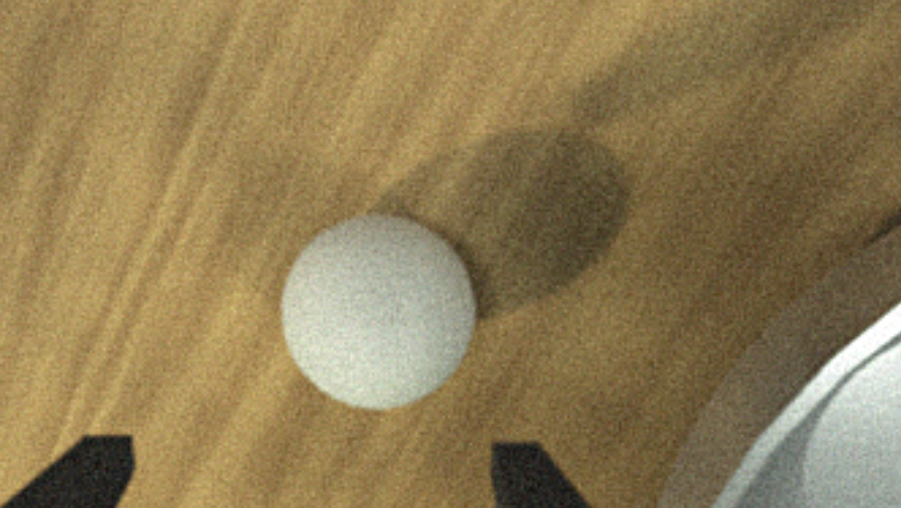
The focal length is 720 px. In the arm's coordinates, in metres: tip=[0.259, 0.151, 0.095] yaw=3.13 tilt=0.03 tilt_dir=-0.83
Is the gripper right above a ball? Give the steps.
Ball: pixel (378, 311)
Spot straight below the gripper: (330, 358)
Offset right in the image ≈ 0.009 m
Offset up in the image ≈ 0.010 m
Image right, in the arm's axes = (cos(yaw), sin(yaw)) = (cos(3.13), sin(3.13)) = (-1.000, 0.012)
Image up, in the arm's axes = (-sin(yaw), cos(yaw)) = (-0.012, -1.000)
Move = offset right × image right + offset up × image up = 0.009 × (-1.000, 0.012) + 0.010 × (-0.012, -1.000) = (-0.009, -0.010) m
Target = tip + move = (0.259, 0.151) + (-0.009, -0.010) = (0.250, 0.141) m
Distance to move = √((-0.009)² + (-0.010)²) = 0.013 m
Lined up (within 0.02 m)? 0.013 < 0.02, so yes
